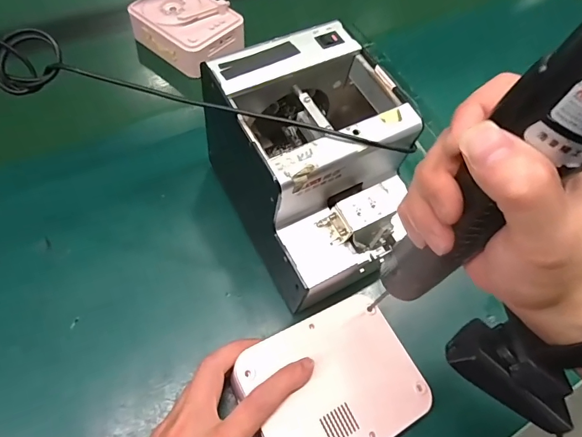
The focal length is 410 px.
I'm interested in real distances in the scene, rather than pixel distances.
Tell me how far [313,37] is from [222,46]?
0.223 metres

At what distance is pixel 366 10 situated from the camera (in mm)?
828

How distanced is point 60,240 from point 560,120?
1.305ft

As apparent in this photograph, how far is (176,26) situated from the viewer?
0.486 meters

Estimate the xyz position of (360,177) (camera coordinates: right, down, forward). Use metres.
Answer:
(0.058, -0.035, 0.344)

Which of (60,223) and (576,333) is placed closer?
(576,333)

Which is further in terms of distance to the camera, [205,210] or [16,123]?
[16,123]

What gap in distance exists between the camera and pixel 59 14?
66.3 cm

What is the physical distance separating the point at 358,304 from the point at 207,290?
0.138 m

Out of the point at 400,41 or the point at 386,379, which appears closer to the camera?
the point at 386,379

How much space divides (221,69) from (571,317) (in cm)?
26.5

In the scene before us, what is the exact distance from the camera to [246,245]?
39.0 cm

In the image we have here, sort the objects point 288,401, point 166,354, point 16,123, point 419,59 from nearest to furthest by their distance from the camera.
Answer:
point 288,401 < point 166,354 < point 16,123 < point 419,59

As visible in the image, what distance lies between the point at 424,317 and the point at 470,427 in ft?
0.301

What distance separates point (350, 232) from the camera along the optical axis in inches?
12.19

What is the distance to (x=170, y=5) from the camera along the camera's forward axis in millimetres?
510

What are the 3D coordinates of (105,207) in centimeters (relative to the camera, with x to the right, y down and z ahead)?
(-18.4, -1.1, 40.2)

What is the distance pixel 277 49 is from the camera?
31.6 cm

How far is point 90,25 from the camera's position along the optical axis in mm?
700

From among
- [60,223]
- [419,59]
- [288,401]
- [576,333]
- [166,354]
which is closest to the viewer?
[576,333]

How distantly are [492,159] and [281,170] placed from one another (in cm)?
13.9

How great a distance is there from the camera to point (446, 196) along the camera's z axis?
0.196 meters

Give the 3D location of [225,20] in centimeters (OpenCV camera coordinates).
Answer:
(-8.3, -25.0, 50.8)
